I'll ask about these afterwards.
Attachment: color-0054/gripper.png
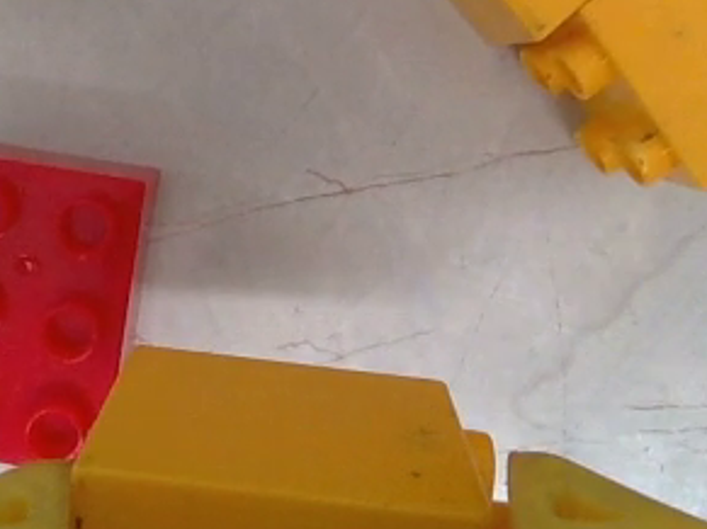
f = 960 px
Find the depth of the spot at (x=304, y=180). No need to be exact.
~16 cm.
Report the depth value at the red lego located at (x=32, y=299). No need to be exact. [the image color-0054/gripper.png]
~14 cm.
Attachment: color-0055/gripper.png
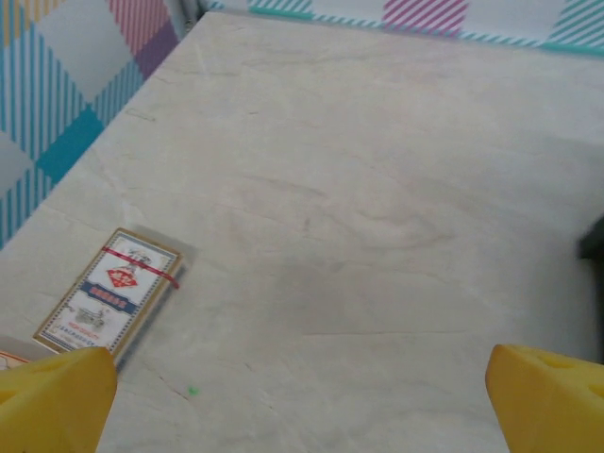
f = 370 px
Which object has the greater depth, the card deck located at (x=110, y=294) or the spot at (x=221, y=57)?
The spot at (x=221, y=57).
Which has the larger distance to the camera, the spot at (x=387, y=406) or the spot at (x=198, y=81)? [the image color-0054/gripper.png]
The spot at (x=198, y=81).
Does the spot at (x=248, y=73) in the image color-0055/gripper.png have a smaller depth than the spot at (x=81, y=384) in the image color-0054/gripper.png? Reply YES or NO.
NO.
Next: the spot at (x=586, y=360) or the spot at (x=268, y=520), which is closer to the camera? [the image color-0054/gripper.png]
The spot at (x=268, y=520).
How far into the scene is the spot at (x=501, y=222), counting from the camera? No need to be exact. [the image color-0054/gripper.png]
~17 cm.
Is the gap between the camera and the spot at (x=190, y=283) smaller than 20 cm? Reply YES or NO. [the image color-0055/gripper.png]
NO.
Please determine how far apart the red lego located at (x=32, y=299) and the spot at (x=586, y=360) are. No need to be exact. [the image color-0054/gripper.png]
~10 cm.
